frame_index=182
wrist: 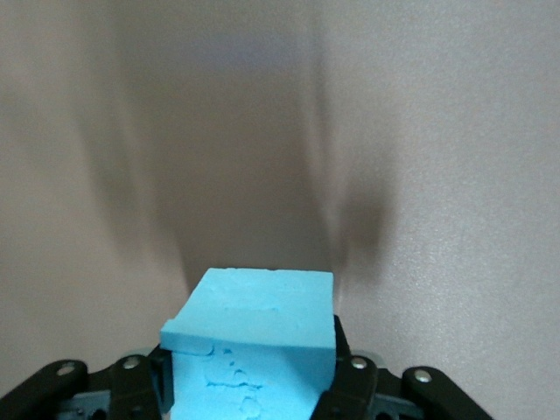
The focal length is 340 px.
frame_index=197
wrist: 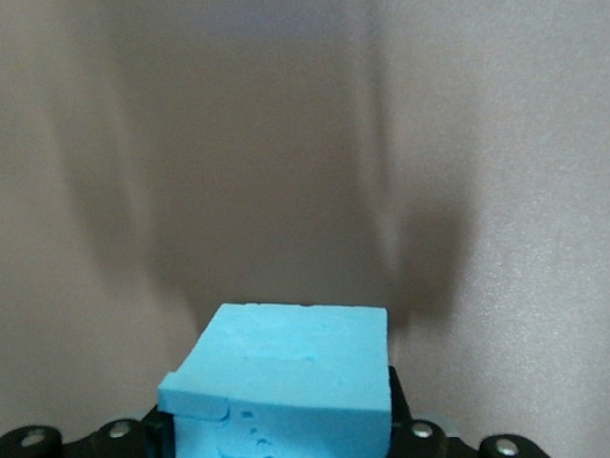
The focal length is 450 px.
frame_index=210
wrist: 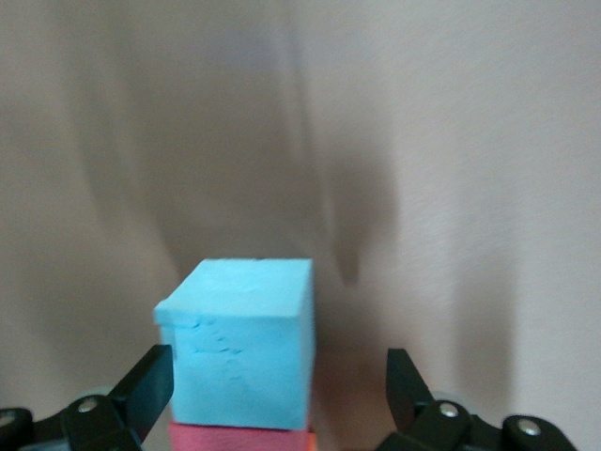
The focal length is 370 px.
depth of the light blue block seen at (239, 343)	14.7cm
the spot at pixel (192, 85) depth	17.7cm
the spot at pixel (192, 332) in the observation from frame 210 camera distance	14.8cm
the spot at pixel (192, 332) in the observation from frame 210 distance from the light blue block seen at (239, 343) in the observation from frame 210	2.0cm
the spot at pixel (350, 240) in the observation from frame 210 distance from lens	19.0cm
